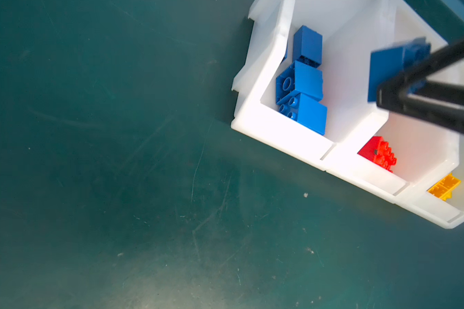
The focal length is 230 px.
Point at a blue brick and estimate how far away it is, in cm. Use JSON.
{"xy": [302, 108], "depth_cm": 23.8}
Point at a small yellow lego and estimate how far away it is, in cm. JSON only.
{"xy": [441, 189], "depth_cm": 31.4}
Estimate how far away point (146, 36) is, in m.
0.220
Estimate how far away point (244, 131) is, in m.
0.216
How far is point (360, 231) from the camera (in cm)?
29.6
